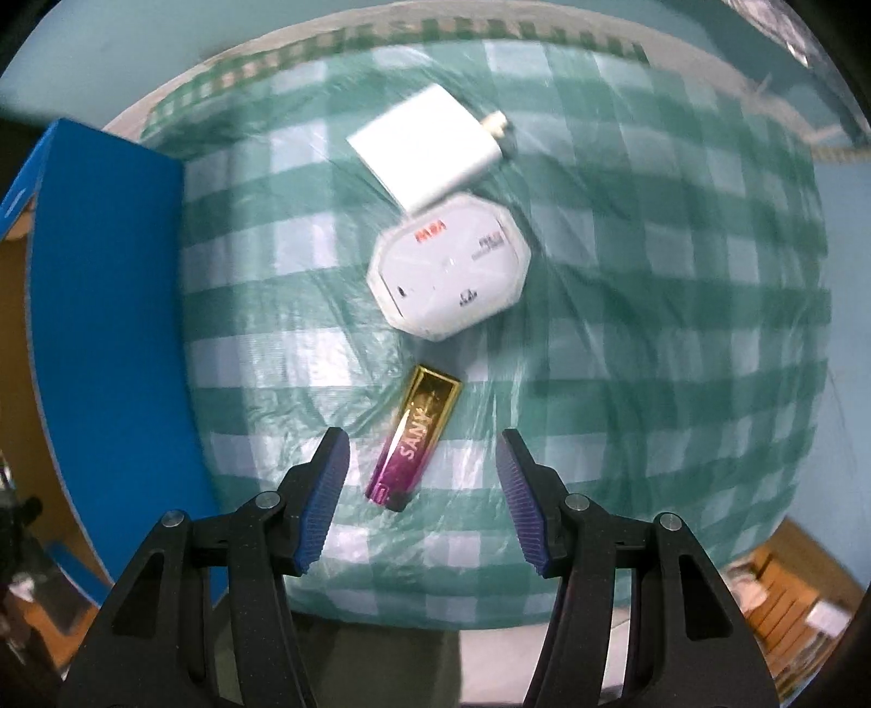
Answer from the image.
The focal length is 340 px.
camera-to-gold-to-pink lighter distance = 16 cm
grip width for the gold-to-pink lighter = 2 cm
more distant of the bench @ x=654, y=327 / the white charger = The bench
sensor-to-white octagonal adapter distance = 13 cm
